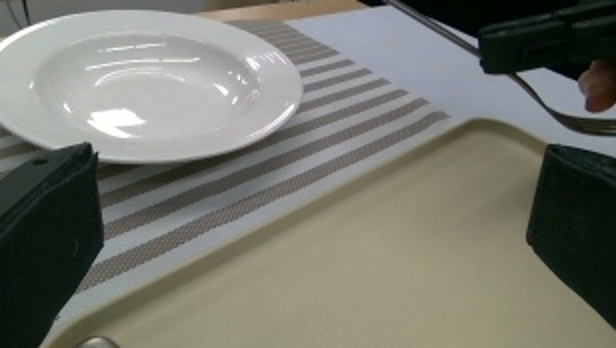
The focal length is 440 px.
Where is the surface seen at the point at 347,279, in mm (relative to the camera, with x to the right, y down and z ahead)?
(19, 53, 227)

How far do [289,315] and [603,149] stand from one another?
1.137 feet

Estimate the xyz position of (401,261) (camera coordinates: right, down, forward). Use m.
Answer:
(0.050, 0.047, 0.245)

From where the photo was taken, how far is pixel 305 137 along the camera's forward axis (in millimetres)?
325

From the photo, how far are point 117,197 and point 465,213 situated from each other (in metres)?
0.214

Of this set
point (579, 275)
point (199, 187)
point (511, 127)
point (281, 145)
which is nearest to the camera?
point (579, 275)

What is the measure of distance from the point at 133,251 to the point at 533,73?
48.2 centimetres

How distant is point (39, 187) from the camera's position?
0.066 meters

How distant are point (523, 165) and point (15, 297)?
355 millimetres

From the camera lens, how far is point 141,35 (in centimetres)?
34.8

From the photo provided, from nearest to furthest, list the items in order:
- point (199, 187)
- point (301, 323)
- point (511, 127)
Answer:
1. point (301, 323)
2. point (199, 187)
3. point (511, 127)

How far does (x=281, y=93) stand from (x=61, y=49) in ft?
0.549

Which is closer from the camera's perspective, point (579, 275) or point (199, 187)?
point (579, 275)

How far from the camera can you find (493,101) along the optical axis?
440 mm

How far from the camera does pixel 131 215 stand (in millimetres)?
231

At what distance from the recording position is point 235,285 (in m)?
0.208

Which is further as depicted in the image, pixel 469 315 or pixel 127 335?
pixel 469 315

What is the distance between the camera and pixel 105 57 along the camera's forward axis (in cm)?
32.6

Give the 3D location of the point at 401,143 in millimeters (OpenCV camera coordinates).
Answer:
(71, -25, 345)

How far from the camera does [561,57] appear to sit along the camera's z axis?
242mm

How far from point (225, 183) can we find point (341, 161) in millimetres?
87

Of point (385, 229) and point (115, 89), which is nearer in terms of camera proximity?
point (385, 229)

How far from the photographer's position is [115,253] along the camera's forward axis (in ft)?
0.691
